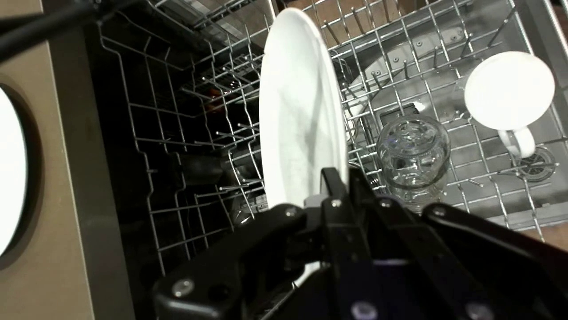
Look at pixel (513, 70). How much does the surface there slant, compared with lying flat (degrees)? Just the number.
5

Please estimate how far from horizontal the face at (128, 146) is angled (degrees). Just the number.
89

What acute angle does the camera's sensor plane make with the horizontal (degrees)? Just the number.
24

